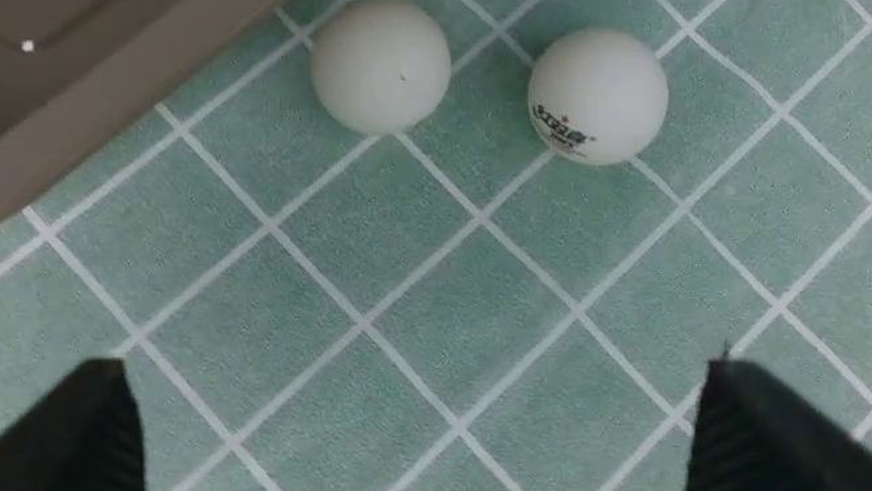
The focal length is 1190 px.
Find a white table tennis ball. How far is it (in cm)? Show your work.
Pixel: (378, 55)
Endpoints: (312, 65), (450, 65)
Span in pixels = 450 − 312 = 138 px
Real span ≈ 3.8 cm
Depth = focal length × real span ÷ span in pixels = 1190 × 3.8 ÷ 138 = 32.8 cm
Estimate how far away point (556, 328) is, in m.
0.339
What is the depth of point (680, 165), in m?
0.363
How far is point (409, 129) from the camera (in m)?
0.335
